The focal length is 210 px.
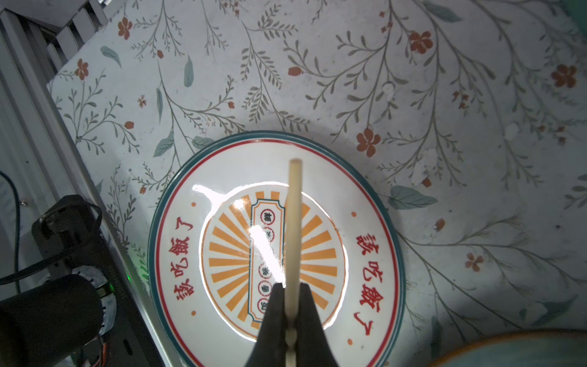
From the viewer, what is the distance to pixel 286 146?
155mm

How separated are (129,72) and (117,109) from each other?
0.117ft

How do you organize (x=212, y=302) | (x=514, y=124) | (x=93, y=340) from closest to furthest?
(x=514, y=124) → (x=212, y=302) → (x=93, y=340)

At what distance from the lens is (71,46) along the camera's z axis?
0.24 metres

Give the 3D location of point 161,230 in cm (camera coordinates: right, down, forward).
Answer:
(-11.0, 4.0, 17.5)

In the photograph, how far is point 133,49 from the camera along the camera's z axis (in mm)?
199

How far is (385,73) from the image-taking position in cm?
15.6

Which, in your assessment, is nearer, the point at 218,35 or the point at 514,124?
the point at 514,124

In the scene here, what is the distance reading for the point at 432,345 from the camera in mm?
151

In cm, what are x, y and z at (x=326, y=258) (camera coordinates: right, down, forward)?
(2.8, 5.8, 16.2)

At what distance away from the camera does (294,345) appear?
7.2 cm

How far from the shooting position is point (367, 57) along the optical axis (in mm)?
158

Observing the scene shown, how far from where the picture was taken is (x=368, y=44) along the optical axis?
0.517 ft

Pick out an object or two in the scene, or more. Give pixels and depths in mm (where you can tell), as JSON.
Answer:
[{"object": "chopsticks", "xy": [293, 222]}, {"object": "plate", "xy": [153, 253], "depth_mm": 176}, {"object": "table", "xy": [444, 95], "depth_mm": 148}]

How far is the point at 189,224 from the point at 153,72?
14.0cm

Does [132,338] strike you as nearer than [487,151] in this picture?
No

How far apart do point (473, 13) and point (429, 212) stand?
13.4cm

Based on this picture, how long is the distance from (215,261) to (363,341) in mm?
131
